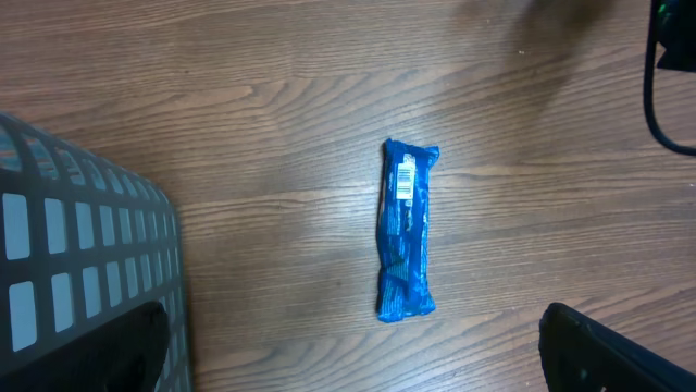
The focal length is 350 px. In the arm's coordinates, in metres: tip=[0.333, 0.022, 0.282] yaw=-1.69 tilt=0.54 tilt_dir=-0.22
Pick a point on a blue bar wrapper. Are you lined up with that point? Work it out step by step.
Blue bar wrapper: at (405, 299)
Where the gripper would land: (331, 249)
Gap right in the picture ~ 0.077 m
Gap up in the picture ~ -0.050 m
Picture right, in the arm's axes = (cos(yaw), sin(yaw)) = (cos(-1.69), sin(-1.69)) = (-0.119, -0.993)
Picture up, in the arm's axes = (-sin(yaw), cos(yaw)) = (0.993, -0.119)
Move = gap right * picture right + gap up * picture up = 0.077 * (-0.119, -0.993) + (-0.050) * (0.993, -0.119) = (-0.059, -0.071) m
Goal = tip + move = (0.333, 0.022) + (-0.059, -0.071) = (0.274, -0.049) m
Distance to move = sqrt((-0.059)**2 + (-0.071)**2) = 0.092 m
Lined up (within 0.02 m)? 0.092 >= 0.02, so no
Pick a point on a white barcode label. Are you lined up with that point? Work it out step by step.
White barcode label: at (405, 168)
Where the gripper would land: (331, 249)
Gap right in the picture ~ 0.074 m
Gap up in the picture ~ 0.086 m
Picture right, in the arm's axes = (cos(yaw), sin(yaw)) = (cos(-1.69), sin(-1.69)) = (-0.119, -0.993)
Picture up, in the arm's axes = (-sin(yaw), cos(yaw)) = (0.993, -0.119)
Move = gap right * picture right + gap up * picture up = 0.074 * (-0.119, -0.993) + 0.086 * (0.993, -0.119) = (0.077, -0.084) m
Goal = tip + move = (0.333, 0.022) + (0.077, -0.084) = (0.410, -0.062) m
Distance to move = sqrt(0.077**2 + (-0.084)**2) = 0.114 m
Lined up (within 0.02 m)? 0.114 >= 0.02, so no
